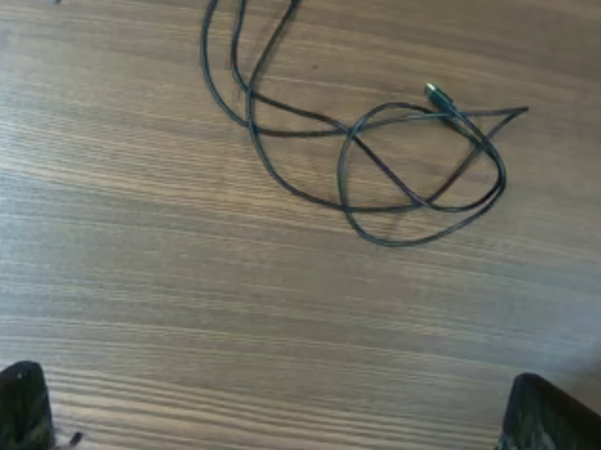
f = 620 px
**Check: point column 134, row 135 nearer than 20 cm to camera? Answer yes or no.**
No

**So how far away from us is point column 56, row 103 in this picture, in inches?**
About 16.6 in

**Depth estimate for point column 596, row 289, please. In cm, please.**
About 48.8 cm

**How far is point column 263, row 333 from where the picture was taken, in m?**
About 0.437 m

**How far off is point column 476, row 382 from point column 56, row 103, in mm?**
About 363 mm

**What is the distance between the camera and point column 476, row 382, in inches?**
About 18.3 in

